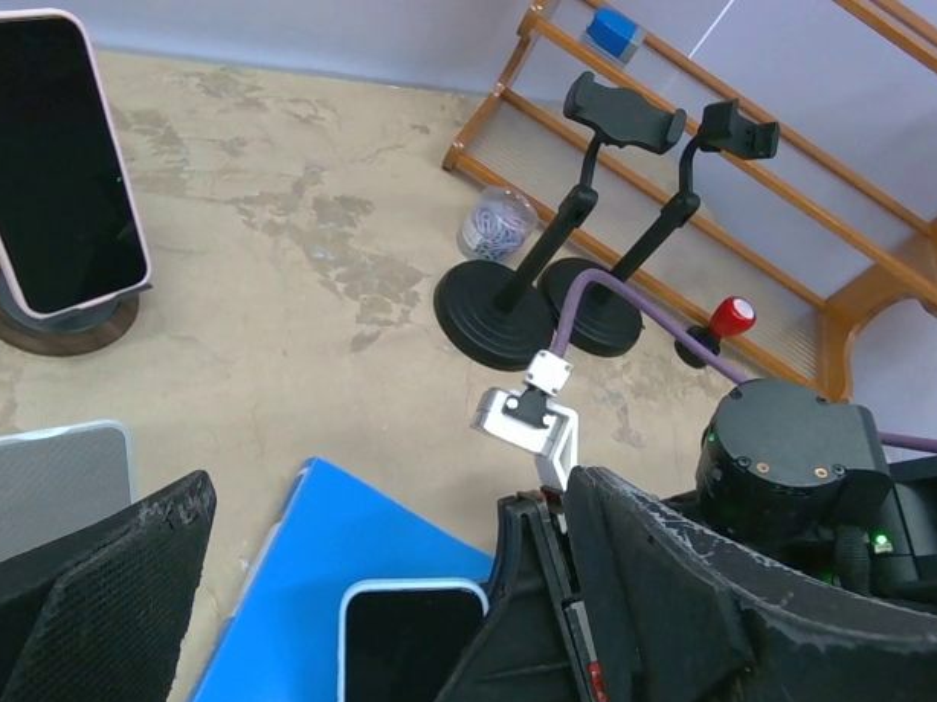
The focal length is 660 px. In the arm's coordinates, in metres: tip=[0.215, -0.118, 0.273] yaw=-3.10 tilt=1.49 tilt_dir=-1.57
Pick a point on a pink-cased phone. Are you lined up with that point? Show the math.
Pink-cased phone: pixel (6, 267)
Going straight down, the gripper lands at: (235, 695)
Offset right in the picture ≈ -0.162 m
Offset up in the picture ≈ 0.181 m
Picture right, in the arm's axes = (cos(yaw), sin(yaw)) = (cos(-3.10), sin(-3.10)) = (-0.999, -0.042)
Picture up, in the arm's axes = (-sin(yaw), cos(yaw)) = (0.042, -0.999)
Move = offset right · picture right + offset up · picture up = -0.162 · (-0.999, -0.042) + 0.181 · (0.042, -0.999) = (0.169, -0.174) m
Goal = tip + move = (0.215, -0.118) + (0.169, -0.174) = (0.384, -0.292) m
Length of the move = √(0.169² + (-0.174)²) = 0.243 m
Lined up (within 0.02 m)? 0.243 ≥ 0.02, so no
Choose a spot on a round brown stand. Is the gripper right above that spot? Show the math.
Round brown stand: pixel (83, 331)
Going straight down, the gripper lands at: (235, 695)
Offset right in the picture ≈ -0.131 m
Offset up in the picture ≈ 0.199 m
Picture right, in the arm's axes = (cos(yaw), sin(yaw)) = (cos(-3.10), sin(-3.10)) = (-0.999, -0.042)
Picture up, in the arm's axes = (-sin(yaw), cos(yaw)) = (0.042, -0.999)
Move = offset right · picture right + offset up · picture up = -0.131 · (-0.999, -0.042) + 0.199 · (0.042, -0.999) = (0.139, -0.193) m
Goal = tip + move = (0.215, -0.118) + (0.139, -0.193) = (0.354, -0.311) m
Length of the move = √(0.139² + (-0.193)²) = 0.238 m
Lined up (within 0.02 m)? 0.238 ≥ 0.02, so no
